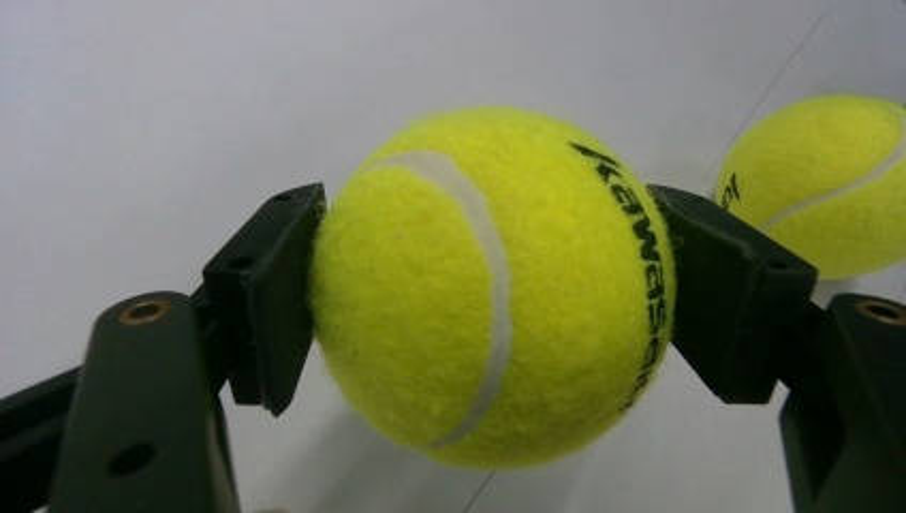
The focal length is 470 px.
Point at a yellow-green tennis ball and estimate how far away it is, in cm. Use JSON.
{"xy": [492, 278], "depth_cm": 7.2}
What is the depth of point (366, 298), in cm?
8.0
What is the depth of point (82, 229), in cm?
16.2
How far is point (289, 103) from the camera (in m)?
0.200
